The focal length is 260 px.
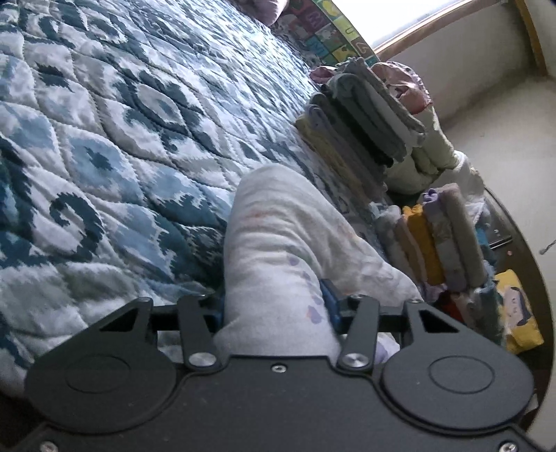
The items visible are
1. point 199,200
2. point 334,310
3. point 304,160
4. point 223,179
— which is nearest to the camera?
point 334,310

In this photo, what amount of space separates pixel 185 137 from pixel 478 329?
622 millimetres

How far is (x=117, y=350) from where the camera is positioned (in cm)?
5.5

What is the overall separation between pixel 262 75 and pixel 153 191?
0.412 meters

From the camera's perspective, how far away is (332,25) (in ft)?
4.177

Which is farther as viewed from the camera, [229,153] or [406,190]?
[406,190]

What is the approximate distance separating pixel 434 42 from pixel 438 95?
43.3 cm

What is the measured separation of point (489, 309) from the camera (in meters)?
0.380

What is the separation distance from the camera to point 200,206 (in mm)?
188

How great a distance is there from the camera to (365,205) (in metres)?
0.599

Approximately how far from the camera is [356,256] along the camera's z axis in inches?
6.57

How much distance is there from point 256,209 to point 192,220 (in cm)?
5.4

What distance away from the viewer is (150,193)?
0.156 meters

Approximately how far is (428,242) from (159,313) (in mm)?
566

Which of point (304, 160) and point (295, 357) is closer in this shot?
point (295, 357)

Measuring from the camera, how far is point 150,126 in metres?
0.178

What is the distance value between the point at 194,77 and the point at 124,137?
161 millimetres

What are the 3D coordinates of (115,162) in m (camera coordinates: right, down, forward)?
(-0.107, -0.040, 0.141)

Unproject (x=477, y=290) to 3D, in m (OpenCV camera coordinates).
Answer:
(0.420, 0.141, 0.414)

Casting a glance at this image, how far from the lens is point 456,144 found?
1506 millimetres

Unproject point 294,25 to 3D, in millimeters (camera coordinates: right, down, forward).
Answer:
(96, -1279, 1305)

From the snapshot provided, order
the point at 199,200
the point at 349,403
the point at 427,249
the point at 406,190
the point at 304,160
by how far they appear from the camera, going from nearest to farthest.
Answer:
the point at 349,403, the point at 199,200, the point at 304,160, the point at 427,249, the point at 406,190

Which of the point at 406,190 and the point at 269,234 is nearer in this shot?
the point at 269,234
